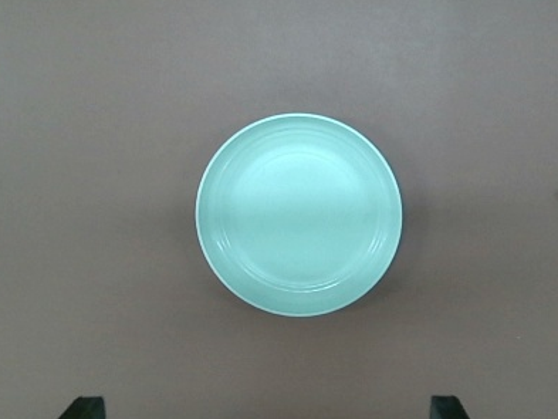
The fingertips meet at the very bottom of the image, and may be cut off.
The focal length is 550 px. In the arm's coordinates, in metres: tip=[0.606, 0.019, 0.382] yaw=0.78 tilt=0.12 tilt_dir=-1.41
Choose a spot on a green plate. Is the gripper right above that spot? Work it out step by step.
Green plate: pixel (297, 202)
Spot straight below the gripper: (320, 192)
Gap right in the picture ~ -0.023 m
Gap up in the picture ~ -0.009 m
Picture right, in the arm's axes = (cos(yaw), sin(yaw)) = (cos(0.78), sin(0.78)) = (0.711, 0.703)
Picture up, in the arm's axes = (-sin(yaw), cos(yaw)) = (-0.703, 0.711)
Move = gap right * picture right + gap up * picture up = -0.023 * (0.711, 0.703) + (-0.009) * (-0.703, 0.711) = (-0.010, -0.023) m
New position = tip + move = (0.606, 0.019) + (-0.010, -0.023) = (0.596, -0.004) m
Length of the move = sqrt((-0.010)**2 + (-0.023)**2) = 0.025 m
Lined up (within 0.02 m)? 0.025 >= 0.02, so no
